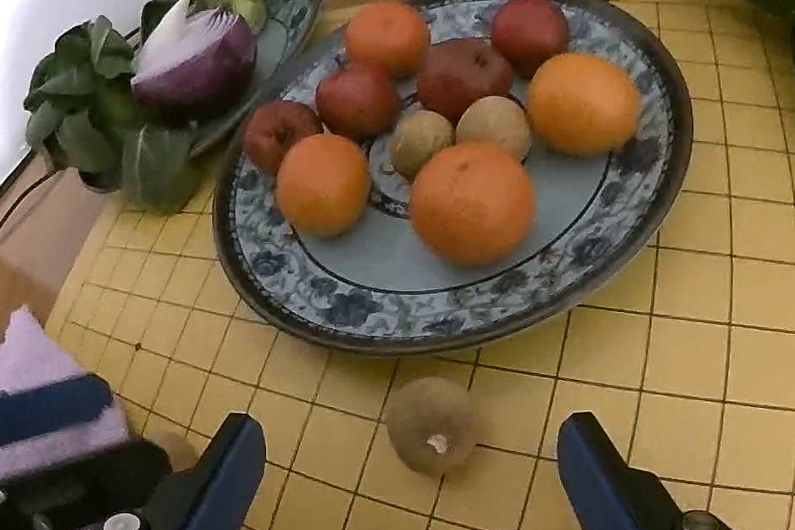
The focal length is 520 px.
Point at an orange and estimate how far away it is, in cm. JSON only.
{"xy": [469, 207], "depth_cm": 13.3}
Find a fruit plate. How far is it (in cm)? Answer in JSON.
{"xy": [370, 291], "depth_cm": 16.2}
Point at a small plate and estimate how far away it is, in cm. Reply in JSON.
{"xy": [291, 3], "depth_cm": 27.8}
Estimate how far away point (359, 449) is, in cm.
14.6
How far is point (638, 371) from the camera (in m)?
0.130
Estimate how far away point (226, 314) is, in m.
0.189
